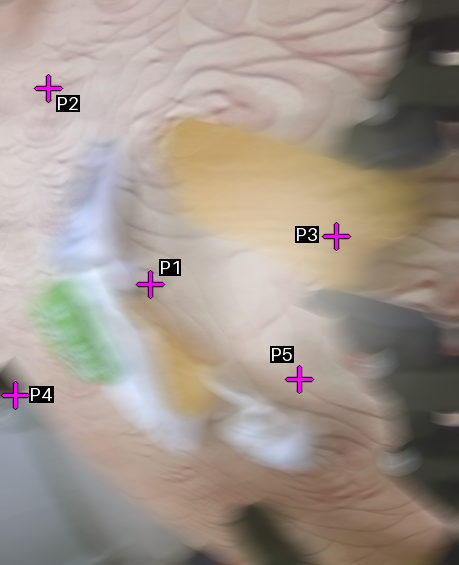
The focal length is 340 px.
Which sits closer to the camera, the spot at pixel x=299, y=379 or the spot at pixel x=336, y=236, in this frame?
the spot at pixel x=336, y=236
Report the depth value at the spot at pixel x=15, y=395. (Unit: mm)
roughly 1582 mm
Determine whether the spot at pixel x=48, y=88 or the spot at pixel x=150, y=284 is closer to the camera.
the spot at pixel x=150, y=284
